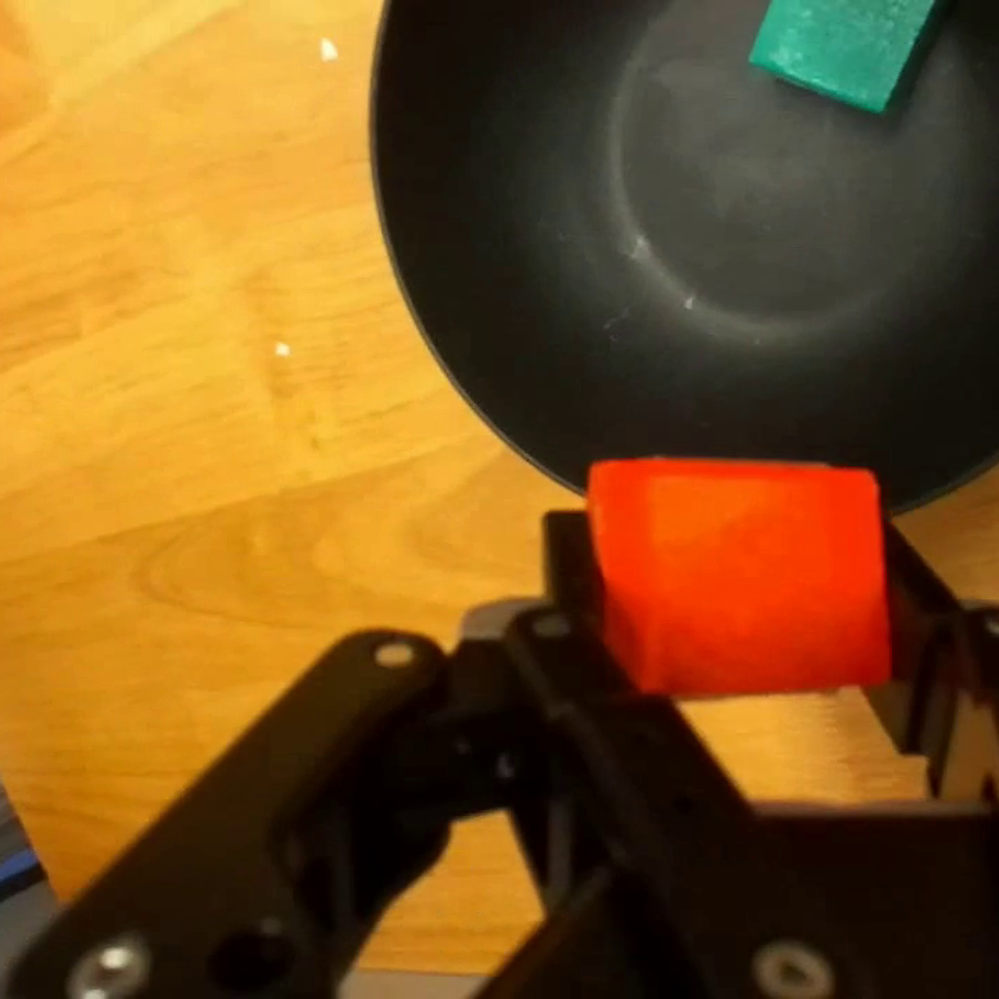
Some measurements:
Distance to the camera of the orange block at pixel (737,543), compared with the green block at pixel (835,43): closer.
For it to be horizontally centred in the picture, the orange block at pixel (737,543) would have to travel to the left.
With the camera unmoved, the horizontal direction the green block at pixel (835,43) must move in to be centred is left.
